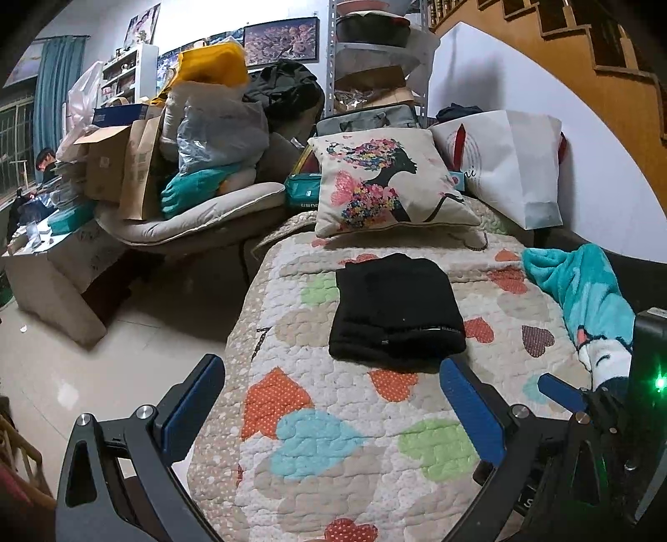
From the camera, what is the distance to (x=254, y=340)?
0.36 m

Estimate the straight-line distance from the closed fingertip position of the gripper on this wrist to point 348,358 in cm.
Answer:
20.0

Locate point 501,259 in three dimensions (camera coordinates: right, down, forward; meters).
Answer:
(0.403, -0.051, 0.516)

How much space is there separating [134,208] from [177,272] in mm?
612

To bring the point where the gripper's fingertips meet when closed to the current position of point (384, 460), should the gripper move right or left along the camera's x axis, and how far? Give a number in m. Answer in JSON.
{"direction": "right", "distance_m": 0.053}

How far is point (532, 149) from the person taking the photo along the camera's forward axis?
17.87 inches

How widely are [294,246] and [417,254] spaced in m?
0.28

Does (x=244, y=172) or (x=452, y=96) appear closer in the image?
(x=244, y=172)

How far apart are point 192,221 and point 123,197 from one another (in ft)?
1.10

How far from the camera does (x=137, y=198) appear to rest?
58.9 centimetres

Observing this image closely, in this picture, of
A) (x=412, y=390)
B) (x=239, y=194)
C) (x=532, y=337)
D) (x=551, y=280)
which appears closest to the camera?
(x=412, y=390)

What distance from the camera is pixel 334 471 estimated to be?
20.1 centimetres

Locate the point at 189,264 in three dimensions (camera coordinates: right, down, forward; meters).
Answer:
(-0.769, -0.087, 1.223)

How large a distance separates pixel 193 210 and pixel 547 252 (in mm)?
882

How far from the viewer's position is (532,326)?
0.35 m

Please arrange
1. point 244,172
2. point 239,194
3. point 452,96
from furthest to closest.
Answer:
point 452,96
point 244,172
point 239,194

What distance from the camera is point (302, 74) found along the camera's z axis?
97.6 cm

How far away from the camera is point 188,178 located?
58.7 centimetres

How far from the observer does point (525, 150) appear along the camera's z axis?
464 millimetres

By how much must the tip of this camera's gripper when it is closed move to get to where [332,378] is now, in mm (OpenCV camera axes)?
(0, 86, 168)

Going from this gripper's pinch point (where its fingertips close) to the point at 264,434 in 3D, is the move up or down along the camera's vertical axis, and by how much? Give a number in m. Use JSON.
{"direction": "down", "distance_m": 0.133}

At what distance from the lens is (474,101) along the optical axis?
108.7 centimetres

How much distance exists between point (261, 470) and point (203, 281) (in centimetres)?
106.2

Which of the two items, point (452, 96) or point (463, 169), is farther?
point (452, 96)

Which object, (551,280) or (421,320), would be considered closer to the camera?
(421,320)

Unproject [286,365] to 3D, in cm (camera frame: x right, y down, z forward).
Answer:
(-5.9, 11.0, 31.7)

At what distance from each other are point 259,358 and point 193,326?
672 mm
